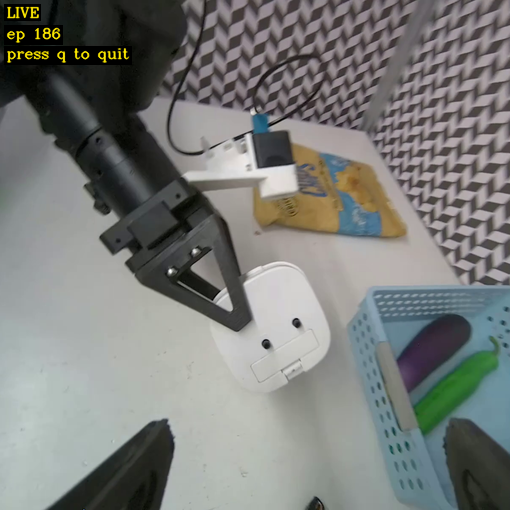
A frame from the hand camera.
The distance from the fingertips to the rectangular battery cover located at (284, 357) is ten centimetres.
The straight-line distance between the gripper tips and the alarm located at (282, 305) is eleven centimetres.
